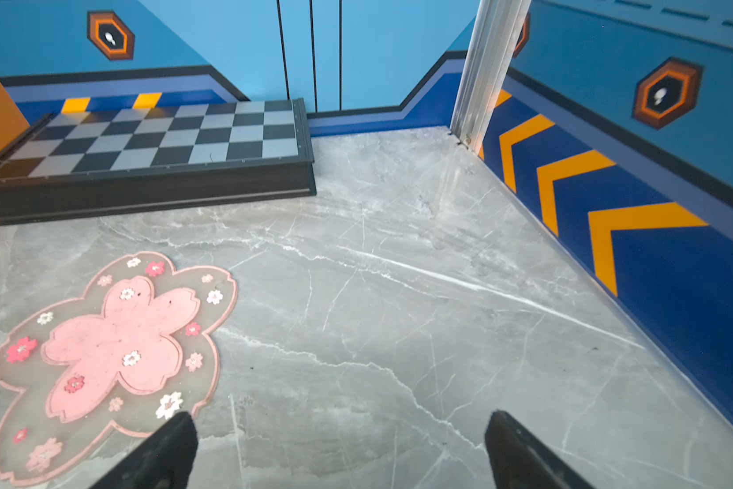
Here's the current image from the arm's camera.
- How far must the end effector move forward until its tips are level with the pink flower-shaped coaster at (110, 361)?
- 8.6 cm.
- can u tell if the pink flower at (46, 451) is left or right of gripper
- Left.
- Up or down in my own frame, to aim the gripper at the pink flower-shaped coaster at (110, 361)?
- Down.
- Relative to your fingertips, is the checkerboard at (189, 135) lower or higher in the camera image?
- Higher.
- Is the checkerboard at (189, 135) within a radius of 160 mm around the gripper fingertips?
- No.
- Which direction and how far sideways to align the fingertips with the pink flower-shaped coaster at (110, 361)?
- Left by 14.9 cm.
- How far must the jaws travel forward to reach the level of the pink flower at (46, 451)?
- 4.0 cm.
